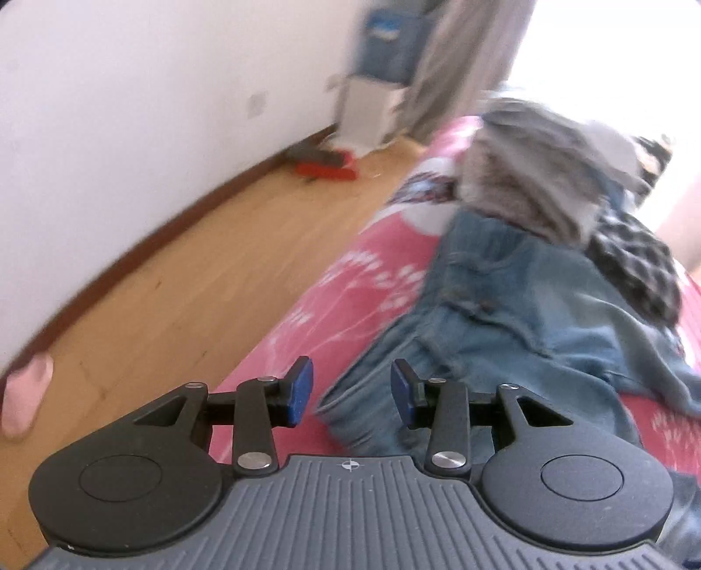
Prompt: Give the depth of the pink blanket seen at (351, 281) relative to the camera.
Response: roughly 33.3 cm

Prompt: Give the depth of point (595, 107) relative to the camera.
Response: roughly 161.3 cm

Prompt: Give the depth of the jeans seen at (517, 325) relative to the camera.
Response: roughly 30.3 cm

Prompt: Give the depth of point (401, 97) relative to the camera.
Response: roughly 143.1 cm

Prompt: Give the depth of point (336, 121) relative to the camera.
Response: roughly 151.5 cm

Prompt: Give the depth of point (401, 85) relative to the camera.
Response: roughly 136.0 cm

